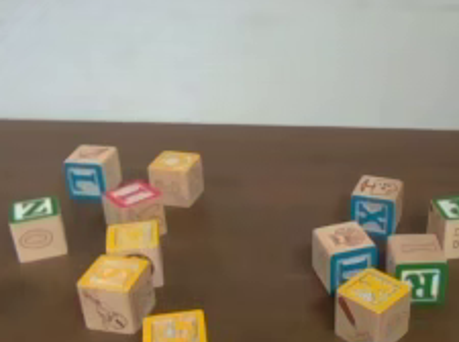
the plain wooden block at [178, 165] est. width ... 4.0 cm.
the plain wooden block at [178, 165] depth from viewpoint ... 50.0 cm.
